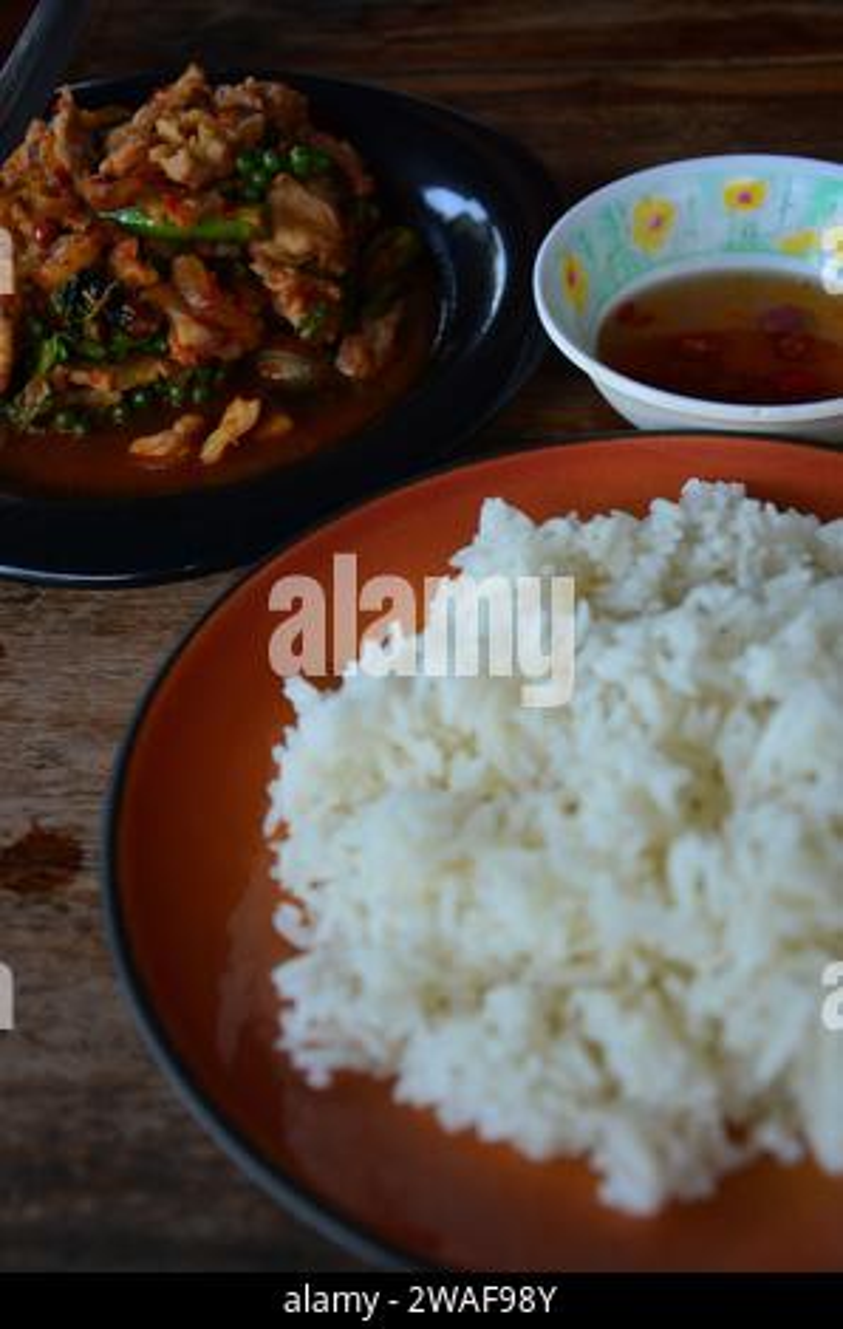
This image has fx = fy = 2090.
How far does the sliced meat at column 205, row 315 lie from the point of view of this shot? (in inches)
Approximately 30.1 inches.
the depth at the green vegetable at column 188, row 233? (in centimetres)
Approximately 77.2 centimetres.
